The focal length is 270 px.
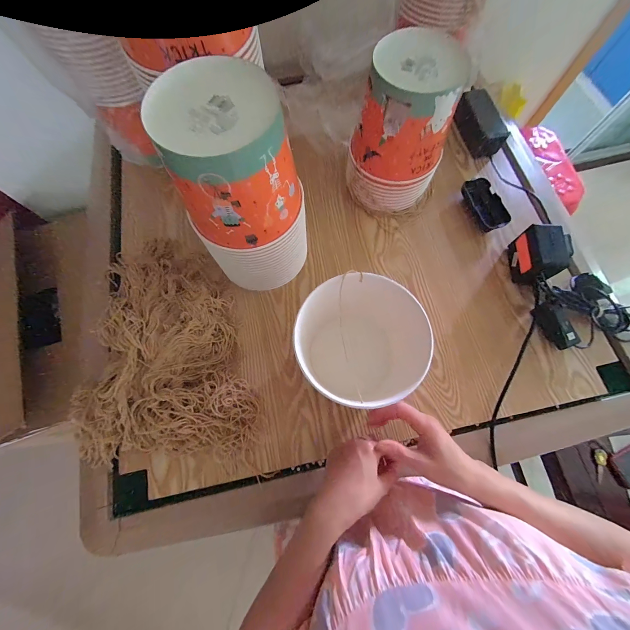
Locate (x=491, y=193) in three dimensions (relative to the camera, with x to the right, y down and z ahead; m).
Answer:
(0.342, -0.236, 0.526)

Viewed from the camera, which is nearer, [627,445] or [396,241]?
[396,241]

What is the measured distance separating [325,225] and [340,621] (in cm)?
52.9

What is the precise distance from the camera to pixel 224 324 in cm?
45.0

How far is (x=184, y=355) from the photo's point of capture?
0.416 m

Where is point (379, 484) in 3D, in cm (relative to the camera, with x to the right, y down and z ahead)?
(7.4, 19.5, 31.2)

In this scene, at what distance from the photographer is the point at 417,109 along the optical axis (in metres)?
0.368

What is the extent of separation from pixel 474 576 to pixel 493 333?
0.343m

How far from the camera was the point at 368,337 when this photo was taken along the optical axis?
17.41 inches

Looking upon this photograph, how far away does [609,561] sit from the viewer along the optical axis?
10.12 inches

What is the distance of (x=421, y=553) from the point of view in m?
0.270

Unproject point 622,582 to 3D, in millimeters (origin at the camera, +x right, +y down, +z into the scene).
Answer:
(241, 209, 213)

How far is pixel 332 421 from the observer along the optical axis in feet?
1.381

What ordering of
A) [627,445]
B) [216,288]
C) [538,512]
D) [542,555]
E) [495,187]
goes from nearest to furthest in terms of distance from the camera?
[542,555]
[538,512]
[216,288]
[495,187]
[627,445]

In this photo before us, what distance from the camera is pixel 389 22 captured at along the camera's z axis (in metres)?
0.572

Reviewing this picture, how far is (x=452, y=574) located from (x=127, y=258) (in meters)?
0.627

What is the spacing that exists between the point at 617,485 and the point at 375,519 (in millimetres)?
778

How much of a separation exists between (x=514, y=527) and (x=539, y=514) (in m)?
0.060

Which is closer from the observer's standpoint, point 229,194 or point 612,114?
point 229,194

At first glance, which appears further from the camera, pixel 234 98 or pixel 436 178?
pixel 436 178

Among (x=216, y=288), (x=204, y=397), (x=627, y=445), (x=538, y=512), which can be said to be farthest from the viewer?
(x=627, y=445)

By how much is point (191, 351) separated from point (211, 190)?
0.249 meters

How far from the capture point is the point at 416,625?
211mm
